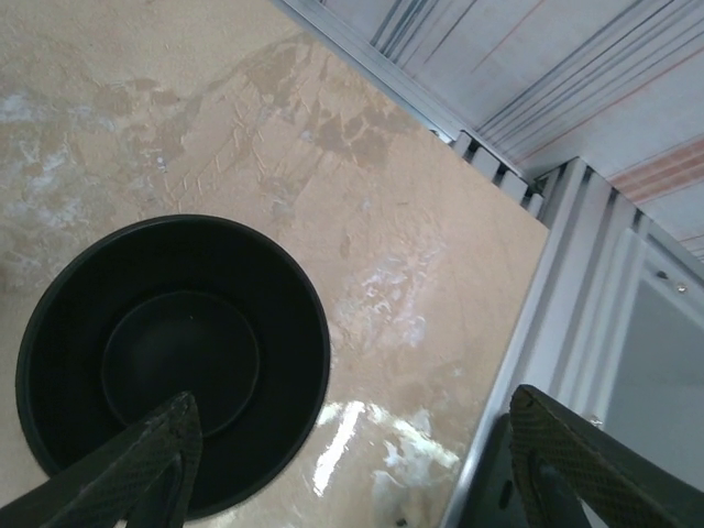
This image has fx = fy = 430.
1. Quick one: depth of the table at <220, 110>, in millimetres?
240 mm.
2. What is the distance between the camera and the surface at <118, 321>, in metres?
0.185 m.
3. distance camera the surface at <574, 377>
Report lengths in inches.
11.4 in.
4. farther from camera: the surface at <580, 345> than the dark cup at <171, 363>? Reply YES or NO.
YES.
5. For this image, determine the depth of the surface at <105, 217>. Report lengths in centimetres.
20.5 cm.
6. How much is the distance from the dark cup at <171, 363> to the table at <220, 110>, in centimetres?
13.9 cm.
